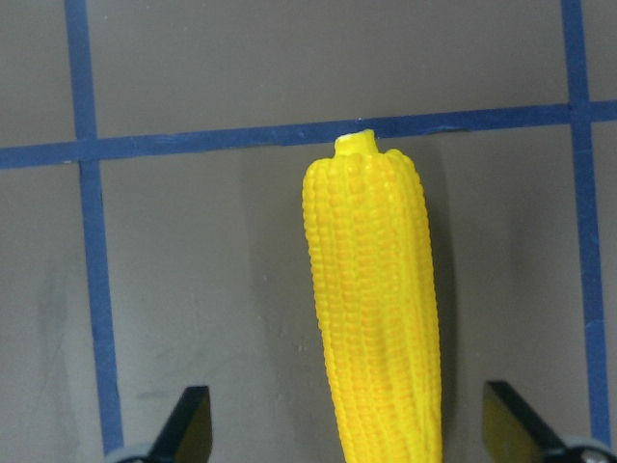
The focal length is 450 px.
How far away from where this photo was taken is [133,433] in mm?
216

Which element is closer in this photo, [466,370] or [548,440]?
[548,440]

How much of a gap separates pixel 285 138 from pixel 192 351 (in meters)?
0.111

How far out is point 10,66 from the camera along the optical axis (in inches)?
8.13

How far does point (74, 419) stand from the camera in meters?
0.215

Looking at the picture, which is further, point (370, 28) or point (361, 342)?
point (370, 28)

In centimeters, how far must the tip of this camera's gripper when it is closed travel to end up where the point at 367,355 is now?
2.0

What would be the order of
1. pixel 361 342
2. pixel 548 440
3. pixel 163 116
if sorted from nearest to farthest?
pixel 548 440 < pixel 361 342 < pixel 163 116

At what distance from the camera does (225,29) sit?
208mm

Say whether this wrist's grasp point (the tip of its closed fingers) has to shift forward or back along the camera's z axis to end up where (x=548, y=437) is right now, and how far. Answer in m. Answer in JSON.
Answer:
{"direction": "back", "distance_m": 0.049}

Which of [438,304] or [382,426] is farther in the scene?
[438,304]

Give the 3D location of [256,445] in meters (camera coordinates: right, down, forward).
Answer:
(-0.026, 0.103, 0.217)

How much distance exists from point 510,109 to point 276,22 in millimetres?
117

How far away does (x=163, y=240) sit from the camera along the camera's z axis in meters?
0.212

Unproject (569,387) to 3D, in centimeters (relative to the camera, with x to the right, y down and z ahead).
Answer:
(12.7, 7.6, 21.9)

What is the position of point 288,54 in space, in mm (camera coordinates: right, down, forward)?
(-10, -82, 209)

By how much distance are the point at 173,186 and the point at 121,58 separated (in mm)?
64

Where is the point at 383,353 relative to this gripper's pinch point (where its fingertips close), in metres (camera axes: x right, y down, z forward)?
(0.016, -0.011, 0.013)

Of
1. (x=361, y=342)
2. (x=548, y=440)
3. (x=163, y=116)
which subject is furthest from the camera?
(x=163, y=116)

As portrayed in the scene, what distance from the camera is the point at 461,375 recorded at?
21.8cm

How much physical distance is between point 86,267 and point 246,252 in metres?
0.076

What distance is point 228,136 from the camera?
0.210 m

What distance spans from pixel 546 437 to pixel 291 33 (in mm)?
186

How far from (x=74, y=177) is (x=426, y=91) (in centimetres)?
17.0

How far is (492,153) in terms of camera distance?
21.2 centimetres

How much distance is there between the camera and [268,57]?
209 mm

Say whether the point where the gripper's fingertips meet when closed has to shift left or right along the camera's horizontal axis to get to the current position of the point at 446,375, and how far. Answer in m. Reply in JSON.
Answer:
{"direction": "right", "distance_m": 0.054}
